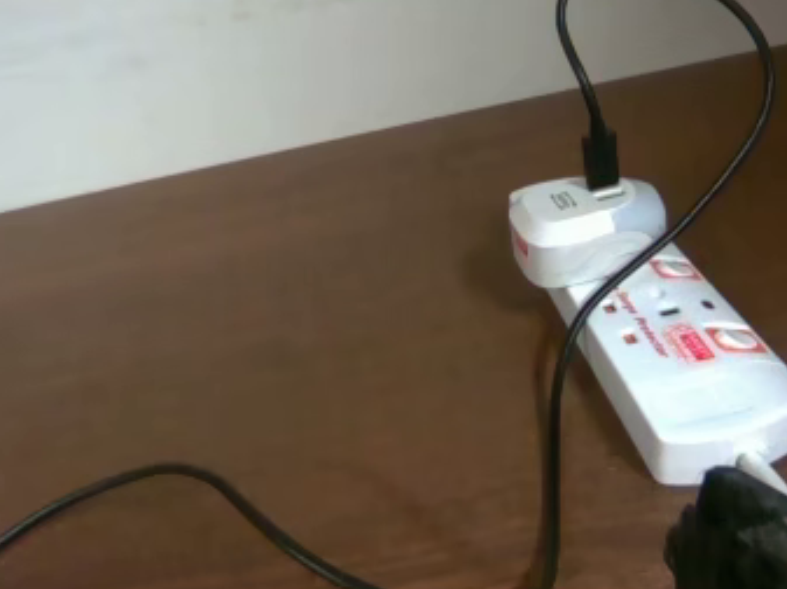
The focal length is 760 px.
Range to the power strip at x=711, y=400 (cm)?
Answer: 28.4 cm
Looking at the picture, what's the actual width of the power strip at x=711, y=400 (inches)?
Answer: 3.7 in
